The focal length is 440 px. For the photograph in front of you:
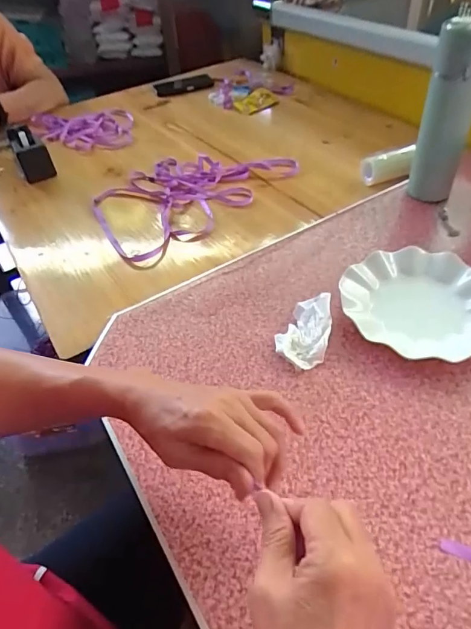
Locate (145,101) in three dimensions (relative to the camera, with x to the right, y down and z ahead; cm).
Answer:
(-24.0, -57.0, 117.2)

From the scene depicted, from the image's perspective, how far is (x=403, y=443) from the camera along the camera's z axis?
42.3 cm

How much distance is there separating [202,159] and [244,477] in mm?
702

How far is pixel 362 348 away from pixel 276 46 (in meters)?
1.030

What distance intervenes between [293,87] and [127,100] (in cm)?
44.8

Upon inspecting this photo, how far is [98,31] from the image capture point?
89.46 inches

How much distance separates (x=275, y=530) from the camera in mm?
279

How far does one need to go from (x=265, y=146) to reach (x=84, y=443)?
0.902 m

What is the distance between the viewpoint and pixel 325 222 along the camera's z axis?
0.674 meters

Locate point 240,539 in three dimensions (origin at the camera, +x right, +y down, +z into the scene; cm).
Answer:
(0.4, 19.1, 37.3)

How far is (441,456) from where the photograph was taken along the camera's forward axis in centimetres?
41.1

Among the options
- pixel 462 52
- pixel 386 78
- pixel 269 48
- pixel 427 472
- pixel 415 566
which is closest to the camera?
pixel 415 566

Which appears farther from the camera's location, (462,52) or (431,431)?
(462,52)

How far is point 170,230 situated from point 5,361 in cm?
40.2

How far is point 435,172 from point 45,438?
1.115 m

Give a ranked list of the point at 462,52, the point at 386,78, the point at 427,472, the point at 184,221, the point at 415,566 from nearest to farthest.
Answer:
the point at 415,566, the point at 427,472, the point at 462,52, the point at 184,221, the point at 386,78

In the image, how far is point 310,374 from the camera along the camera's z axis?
48.7cm

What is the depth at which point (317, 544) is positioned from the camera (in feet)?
0.827

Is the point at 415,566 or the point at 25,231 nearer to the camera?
the point at 415,566

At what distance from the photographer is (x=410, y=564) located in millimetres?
351

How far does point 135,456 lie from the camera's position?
1.421 feet

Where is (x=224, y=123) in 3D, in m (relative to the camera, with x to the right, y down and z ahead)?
(-0.025, -0.457, 1.050)

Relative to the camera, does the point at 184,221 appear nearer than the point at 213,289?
No
